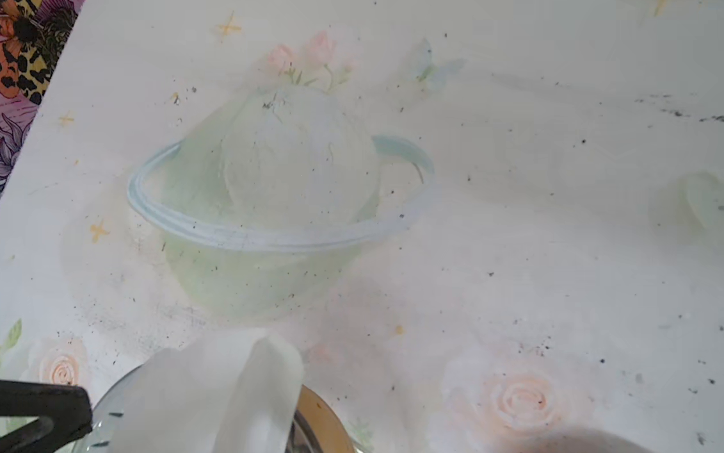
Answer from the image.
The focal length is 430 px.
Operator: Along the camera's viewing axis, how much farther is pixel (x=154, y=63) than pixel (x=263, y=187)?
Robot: Approximately 2.6 inches
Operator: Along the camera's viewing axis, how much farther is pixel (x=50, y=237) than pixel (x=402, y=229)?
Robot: Approximately 2.2 inches
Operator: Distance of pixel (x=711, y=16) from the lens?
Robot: Approximately 13.6 inches
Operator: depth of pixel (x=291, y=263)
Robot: Approximately 13.4 inches
